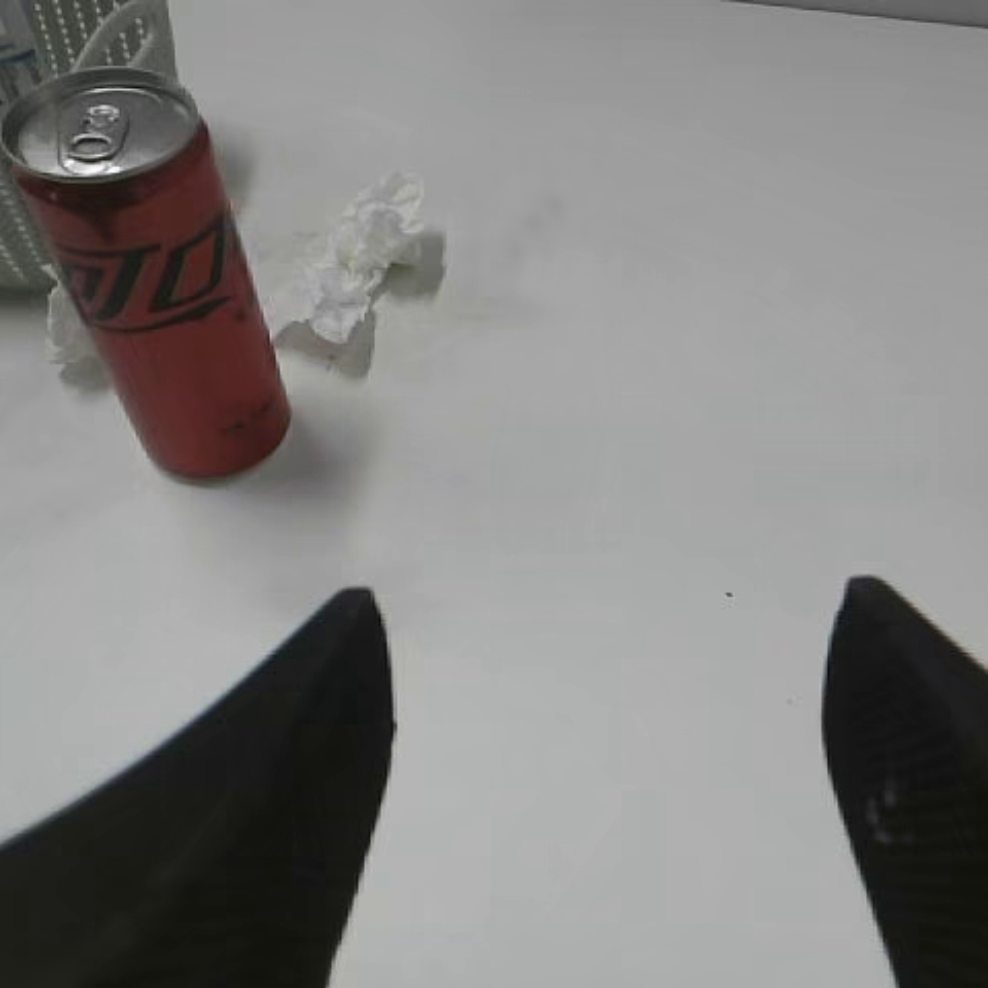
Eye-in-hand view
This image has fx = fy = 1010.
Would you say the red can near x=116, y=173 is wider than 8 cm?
No

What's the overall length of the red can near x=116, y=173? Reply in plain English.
I make the red can near x=116, y=173 about 14 cm.

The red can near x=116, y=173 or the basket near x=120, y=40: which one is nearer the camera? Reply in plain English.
The red can is the nearer one.

